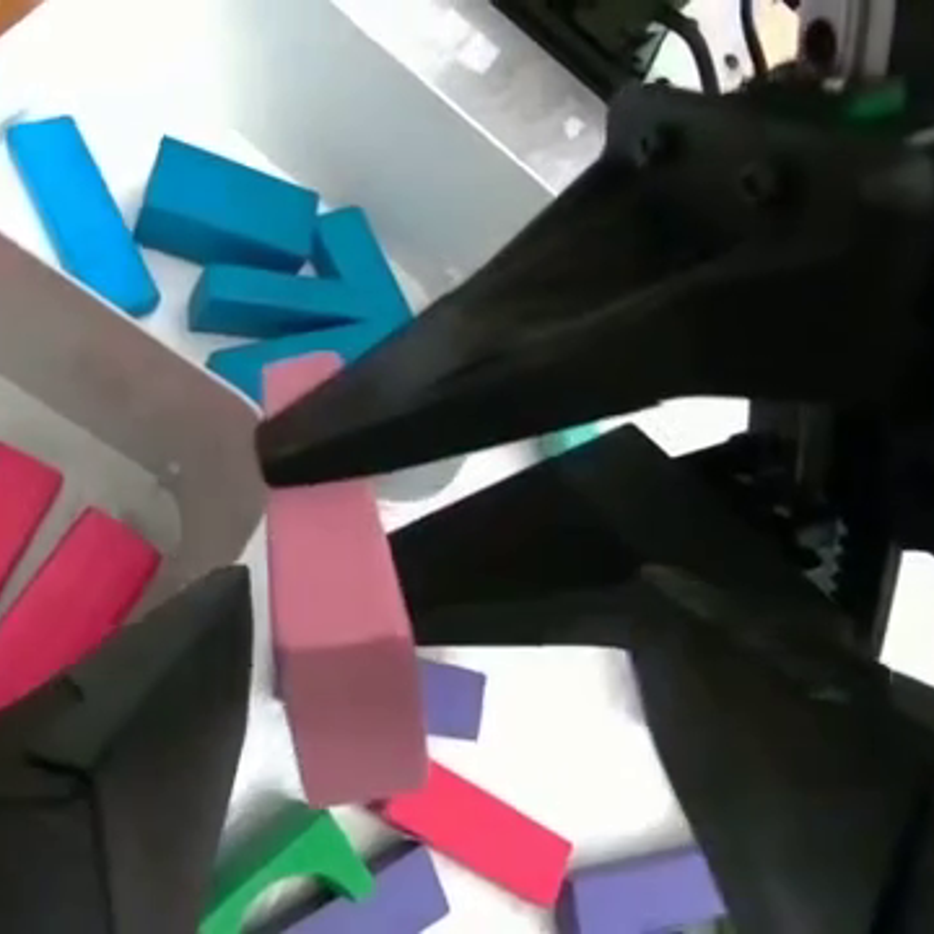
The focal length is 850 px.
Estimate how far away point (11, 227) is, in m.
0.291
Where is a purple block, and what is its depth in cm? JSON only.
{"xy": [647, 893], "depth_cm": 32.2}
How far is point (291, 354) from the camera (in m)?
0.293
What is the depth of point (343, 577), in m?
0.104
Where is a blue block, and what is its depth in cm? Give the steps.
Location: (81, 219)
Endpoints: (48, 235), (116, 202)
Span in pixels = √((116 - 48)² + (235 - 202)²) = 76 px
Physical span ≈ 2.6 cm
Depth = focal length · physical span / span in pixels = 850 · 2.6 / 76 = 29.1 cm
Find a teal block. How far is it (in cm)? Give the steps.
Location: (250, 302)
Endpoints: (190, 296), (355, 314)
Span in pixels = √((355 - 190)² + (314 - 296)²) = 166 px
Physical span ≈ 5.9 cm
Depth = focal length · physical span / span in pixels = 850 · 5.9 / 166 = 30.2 cm
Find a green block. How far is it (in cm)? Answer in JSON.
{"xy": [302, 847], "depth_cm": 25.9}
